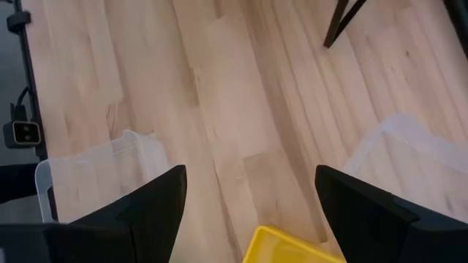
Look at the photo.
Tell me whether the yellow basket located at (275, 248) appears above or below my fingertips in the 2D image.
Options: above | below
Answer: below
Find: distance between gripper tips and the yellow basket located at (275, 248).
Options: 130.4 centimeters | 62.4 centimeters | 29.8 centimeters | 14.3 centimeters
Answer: 29.8 centimeters
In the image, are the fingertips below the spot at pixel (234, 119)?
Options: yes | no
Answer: yes
